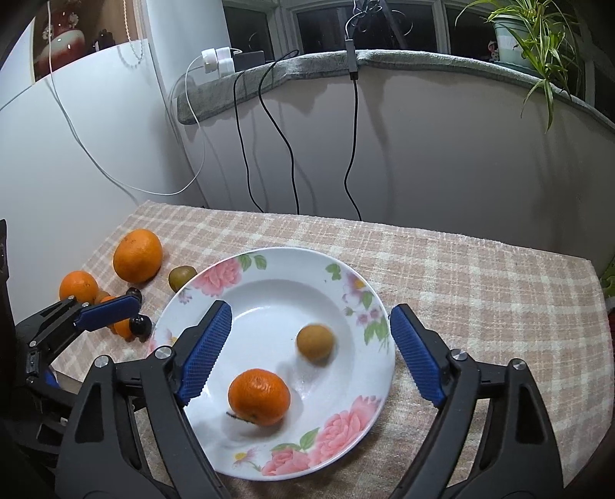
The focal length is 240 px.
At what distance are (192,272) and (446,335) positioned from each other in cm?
23.8

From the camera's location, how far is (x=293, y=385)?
0.456ft

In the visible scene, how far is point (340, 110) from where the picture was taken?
0.342m

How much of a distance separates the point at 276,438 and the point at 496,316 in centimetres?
18.9

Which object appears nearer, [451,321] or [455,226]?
[451,321]

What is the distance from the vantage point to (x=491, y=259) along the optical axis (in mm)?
189

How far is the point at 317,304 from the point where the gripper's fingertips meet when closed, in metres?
0.048

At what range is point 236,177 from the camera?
1.734 feet

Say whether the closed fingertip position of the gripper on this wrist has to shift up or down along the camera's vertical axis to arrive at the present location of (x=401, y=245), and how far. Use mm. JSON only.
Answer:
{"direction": "up", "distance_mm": 33}

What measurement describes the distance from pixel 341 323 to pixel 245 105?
420 mm

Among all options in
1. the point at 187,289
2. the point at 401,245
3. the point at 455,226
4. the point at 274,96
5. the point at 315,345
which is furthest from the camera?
the point at 455,226

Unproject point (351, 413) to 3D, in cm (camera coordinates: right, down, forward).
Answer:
(2.3, 9.4, 10.3)

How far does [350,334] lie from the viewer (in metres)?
0.148

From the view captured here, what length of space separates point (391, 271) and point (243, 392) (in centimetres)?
15.9

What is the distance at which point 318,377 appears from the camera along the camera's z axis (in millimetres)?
138

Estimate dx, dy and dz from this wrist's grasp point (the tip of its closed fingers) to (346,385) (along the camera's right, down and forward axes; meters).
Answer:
(0.021, 0.050, -0.006)

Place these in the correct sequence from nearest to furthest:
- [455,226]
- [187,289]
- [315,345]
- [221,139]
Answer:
[315,345]
[187,289]
[455,226]
[221,139]

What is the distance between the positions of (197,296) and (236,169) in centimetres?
39.9

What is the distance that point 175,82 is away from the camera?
0.422 meters

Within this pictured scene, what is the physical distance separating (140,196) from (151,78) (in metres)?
0.294

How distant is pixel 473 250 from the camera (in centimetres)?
20.3

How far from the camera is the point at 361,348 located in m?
0.136

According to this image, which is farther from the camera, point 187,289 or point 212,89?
point 212,89

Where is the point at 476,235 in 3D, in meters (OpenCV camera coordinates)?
(0.333, -0.014, 0.387)

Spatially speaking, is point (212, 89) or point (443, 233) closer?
point (443, 233)

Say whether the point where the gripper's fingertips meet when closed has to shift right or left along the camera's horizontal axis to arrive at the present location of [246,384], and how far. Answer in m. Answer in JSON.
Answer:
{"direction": "left", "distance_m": 0.037}

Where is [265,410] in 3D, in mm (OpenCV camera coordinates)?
(-24, 89, 101)
